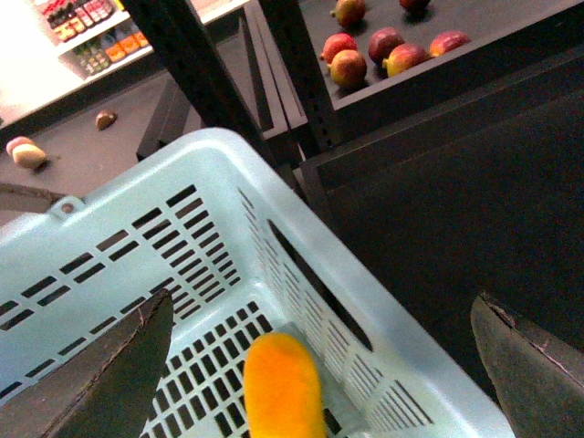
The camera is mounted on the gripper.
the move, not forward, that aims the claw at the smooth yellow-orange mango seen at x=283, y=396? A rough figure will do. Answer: Translate 0.02 meters to the left and 0.19 meters down.
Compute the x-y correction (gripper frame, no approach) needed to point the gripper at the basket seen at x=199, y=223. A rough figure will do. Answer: Aligning the claw with the basket seen at x=199, y=223 in the gripper's own frame takes 0.09 meters to the left and 0.09 meters down.
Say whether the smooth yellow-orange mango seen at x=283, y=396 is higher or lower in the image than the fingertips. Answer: The smooth yellow-orange mango seen at x=283, y=396 is lower in the image.
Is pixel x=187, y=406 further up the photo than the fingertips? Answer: No.
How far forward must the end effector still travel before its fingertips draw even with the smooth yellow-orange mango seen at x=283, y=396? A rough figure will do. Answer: 0.11 meters.
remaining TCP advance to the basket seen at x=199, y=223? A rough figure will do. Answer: 0.19 meters or so.
